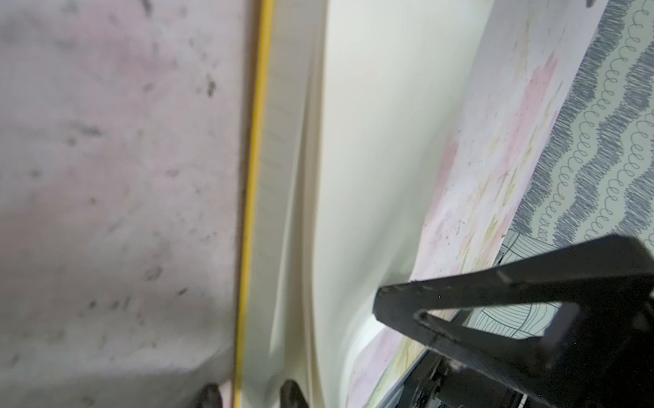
Operator: how about point x=227, y=266, is it farther than 42 mm from the camera
Write 1 for yes and 0 for no.
Robot: 1
Operator: Which of point x=294, y=340 or point x=53, y=123 is the shorter distance from the camera?
Robot: point x=53, y=123
Operator: Depth to point x=184, y=105, please. I need it in mm.
Robot: Around 54 mm.
